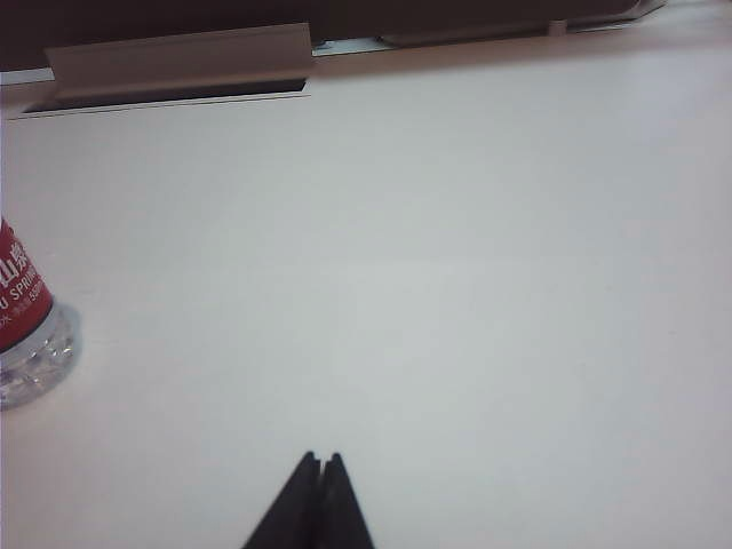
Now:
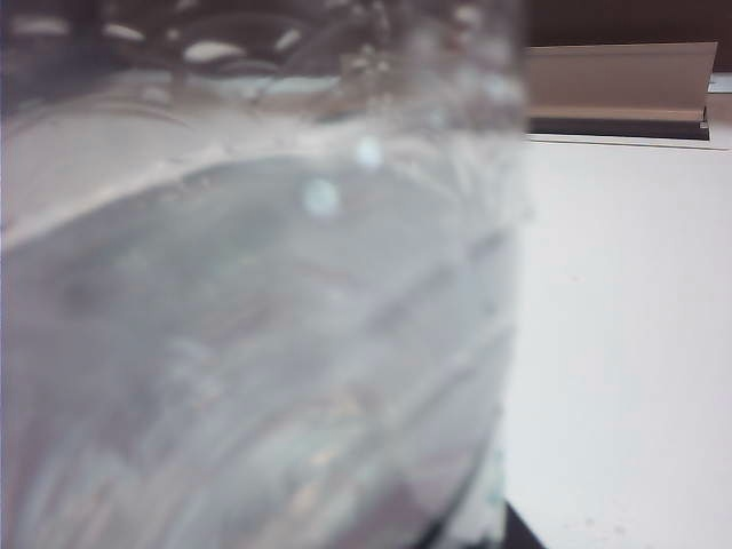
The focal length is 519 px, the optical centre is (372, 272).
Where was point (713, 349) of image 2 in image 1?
[243, 200]
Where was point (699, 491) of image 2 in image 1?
[206, 254]
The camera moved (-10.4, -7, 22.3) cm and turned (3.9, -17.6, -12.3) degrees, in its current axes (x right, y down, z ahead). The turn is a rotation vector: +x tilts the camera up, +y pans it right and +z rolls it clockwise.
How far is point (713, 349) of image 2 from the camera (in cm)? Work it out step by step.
Match in image 1: (243, 200)
Lens distortion: small
With the camera's turn undone = (243, 200) rotated by (-3.9, 17.6, 12.3) degrees = (418, 229)
Parallax in x = 418 - 713 = -295 px
Pixels from centre = 418 - 372 = 46 px
Depth = (focal length * move right - pixels from centre * move ahead) / parallax = (519 * (-10.4) - 46 * 22.3) / (-295) = (-5397.6 - 1025.8) / (-295) = -6423.4 / (-295) = 21.8 cm
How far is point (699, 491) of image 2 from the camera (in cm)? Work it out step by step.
Match in image 1: (206, 254)
Lens distortion: small
With the camera's turn undone = (206, 254) rotated by (-3.9, 17.6, 12.3) degrees = (373, 273)
Parallax in x = 373 - 699 = -326 px
Pixels from centre = 373 - 372 = 1 px
Depth = (focal length * move right - pixels from centre * move ahead) / parallax = (519 * (-10.4) - 1 * 22.3) / (-326) = (-5397.6 - 22.3) / (-326) = -5419.9 / (-326) = 16.6 cm
